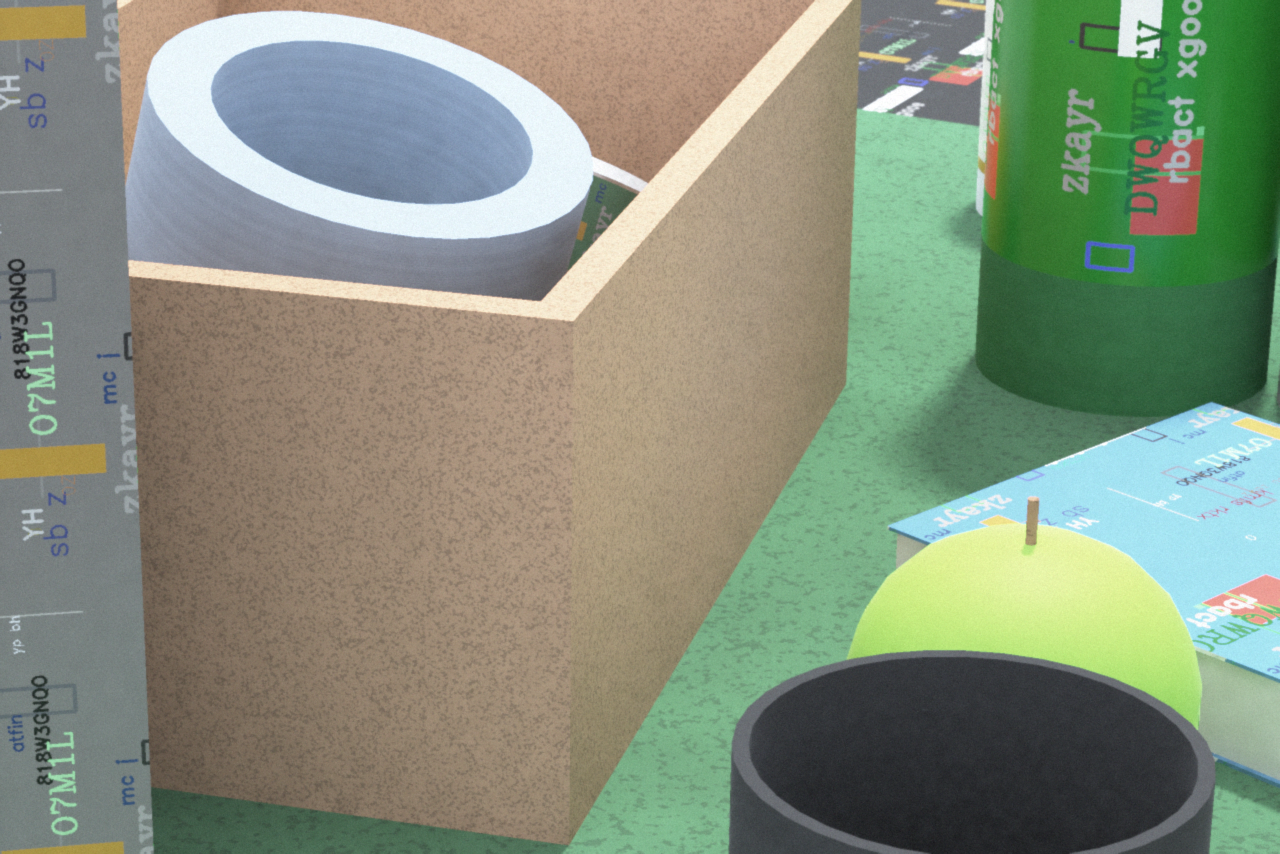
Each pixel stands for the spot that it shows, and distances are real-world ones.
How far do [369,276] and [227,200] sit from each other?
35 millimetres

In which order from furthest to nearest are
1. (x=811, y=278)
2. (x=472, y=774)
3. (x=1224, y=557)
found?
(x=811, y=278), (x=1224, y=557), (x=472, y=774)

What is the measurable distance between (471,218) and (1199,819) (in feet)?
0.802

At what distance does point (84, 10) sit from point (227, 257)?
139 mm

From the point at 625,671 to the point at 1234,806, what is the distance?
0.139m

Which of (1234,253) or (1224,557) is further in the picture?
(1234,253)

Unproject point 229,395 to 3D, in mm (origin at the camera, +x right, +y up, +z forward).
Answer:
(-87, 7, 703)

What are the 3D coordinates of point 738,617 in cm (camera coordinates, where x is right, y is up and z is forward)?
(2.5, -4.8, 83.3)

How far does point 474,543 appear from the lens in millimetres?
701

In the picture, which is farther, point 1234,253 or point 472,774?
point 1234,253

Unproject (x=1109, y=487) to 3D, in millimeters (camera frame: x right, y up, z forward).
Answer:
(119, -15, 847)

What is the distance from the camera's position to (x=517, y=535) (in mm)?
697

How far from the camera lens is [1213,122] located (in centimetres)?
94.0

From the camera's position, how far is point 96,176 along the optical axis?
0.615 metres

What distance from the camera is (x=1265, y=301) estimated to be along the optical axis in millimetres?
979

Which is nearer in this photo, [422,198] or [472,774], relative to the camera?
[472,774]

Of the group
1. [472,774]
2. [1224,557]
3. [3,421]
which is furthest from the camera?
[1224,557]

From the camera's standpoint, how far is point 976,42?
12.620 feet

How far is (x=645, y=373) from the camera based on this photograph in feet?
2.436

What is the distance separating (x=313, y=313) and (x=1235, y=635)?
0.228 metres

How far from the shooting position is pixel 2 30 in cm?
60.2

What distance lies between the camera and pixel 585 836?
72.4 cm

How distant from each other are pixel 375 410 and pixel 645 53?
291 mm
